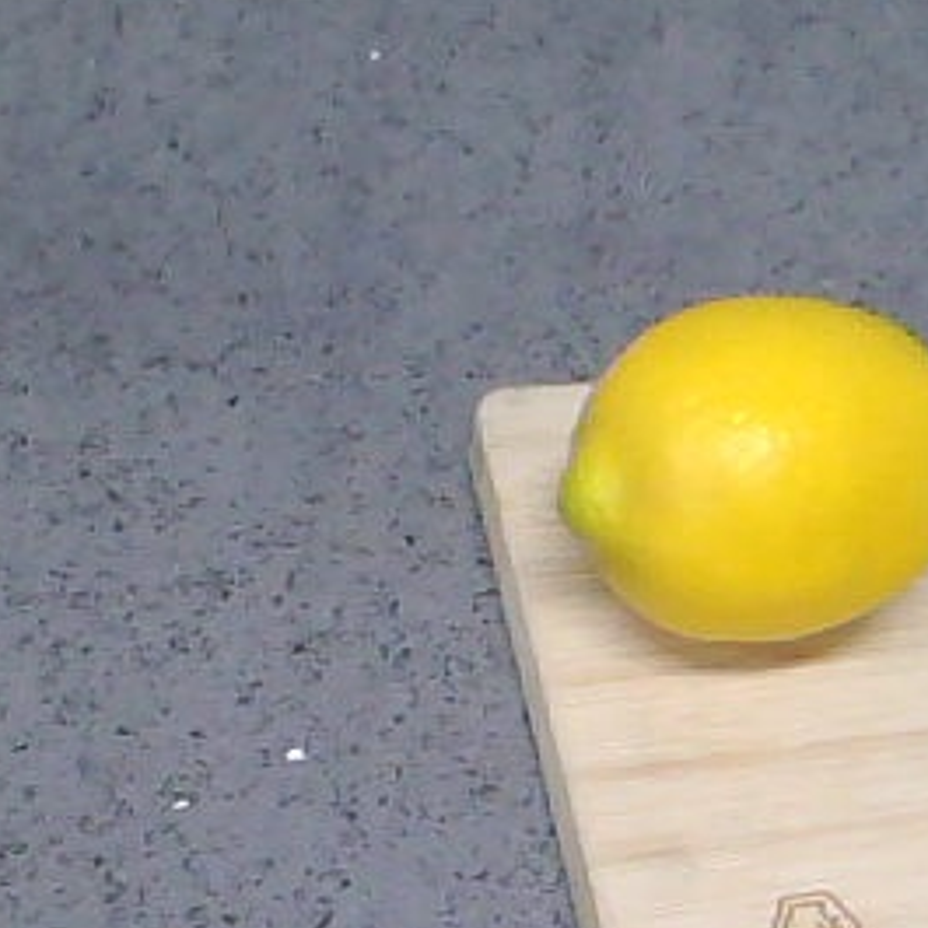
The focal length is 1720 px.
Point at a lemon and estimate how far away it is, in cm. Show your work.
Pixel: (761, 481)
Edge pixels: (765, 295), (765, 639)
Span in pixels = 639 - 295 = 344 px
Actual span ≈ 6.4 cm
Depth = focal length · actual span / span in pixels = 1720 · 6.4 / 344 = 32.0 cm
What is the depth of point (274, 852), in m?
0.330
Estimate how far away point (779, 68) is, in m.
0.491
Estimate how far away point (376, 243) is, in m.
0.424
